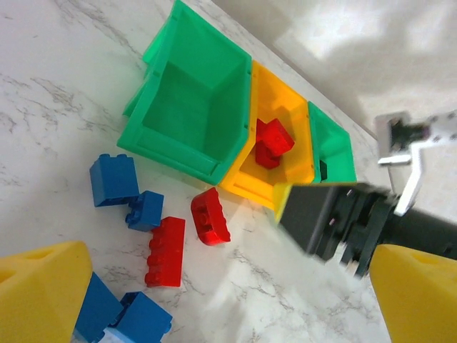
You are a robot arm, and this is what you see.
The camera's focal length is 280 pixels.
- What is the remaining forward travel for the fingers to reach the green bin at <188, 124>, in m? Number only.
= 0.281
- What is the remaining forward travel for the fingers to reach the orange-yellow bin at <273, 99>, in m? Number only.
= 0.364
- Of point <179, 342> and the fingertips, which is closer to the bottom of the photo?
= Point <179, 342>.
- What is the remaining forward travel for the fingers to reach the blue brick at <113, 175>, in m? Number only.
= 0.145
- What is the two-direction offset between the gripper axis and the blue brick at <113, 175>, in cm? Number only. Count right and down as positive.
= -10.6, 5.4
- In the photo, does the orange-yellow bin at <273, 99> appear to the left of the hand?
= Nope.
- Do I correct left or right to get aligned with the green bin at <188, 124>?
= left
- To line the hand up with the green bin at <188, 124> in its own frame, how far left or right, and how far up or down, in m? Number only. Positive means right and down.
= -0.058, 0.057
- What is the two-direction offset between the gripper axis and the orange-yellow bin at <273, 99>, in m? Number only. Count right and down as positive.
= 0.064, 0.046
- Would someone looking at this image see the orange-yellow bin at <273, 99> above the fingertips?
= Yep.
